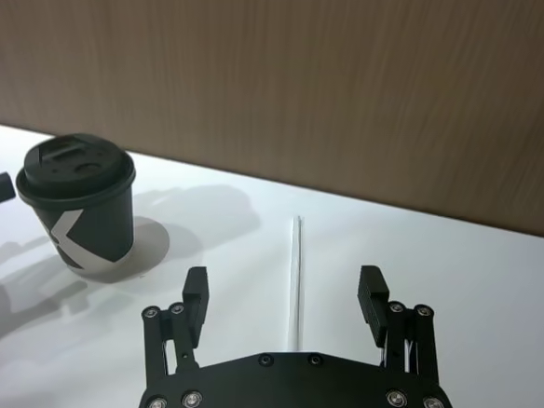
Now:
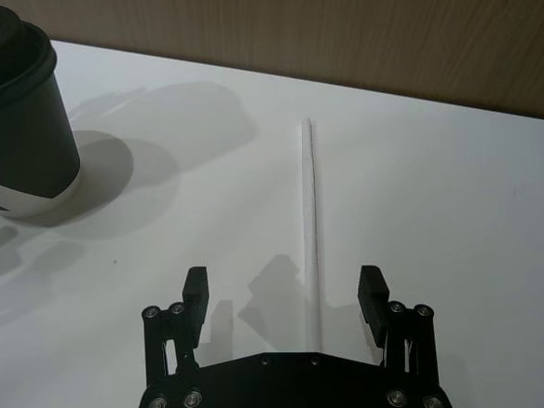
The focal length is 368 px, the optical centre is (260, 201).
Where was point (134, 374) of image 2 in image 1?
hidden
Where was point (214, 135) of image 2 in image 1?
[229, 224]
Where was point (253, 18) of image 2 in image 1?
[262, 143]
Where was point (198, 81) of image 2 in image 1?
[219, 184]
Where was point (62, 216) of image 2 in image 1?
[118, 276]
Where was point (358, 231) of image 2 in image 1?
[329, 298]
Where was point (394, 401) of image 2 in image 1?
on the gripper
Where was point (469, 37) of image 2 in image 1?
[413, 164]
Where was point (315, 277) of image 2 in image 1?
[295, 328]
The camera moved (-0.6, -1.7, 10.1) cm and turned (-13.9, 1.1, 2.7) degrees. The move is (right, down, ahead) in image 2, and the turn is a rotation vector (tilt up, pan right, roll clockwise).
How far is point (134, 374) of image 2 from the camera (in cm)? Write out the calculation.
Match in image 1: hidden, so can't triangulate
Estimated depth ≈ 17.9 cm
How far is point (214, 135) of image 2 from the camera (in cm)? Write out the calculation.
Match in image 1: (229, 224)
Lens distortion: small
Without the rotation = (229, 224) rotated by (13.9, -1.1, -2.7) degrees = (220, 136)
Disparity in x = 220 - 214 = 6 px, too small to triangulate
Estimated depth ≈ 29.2 cm
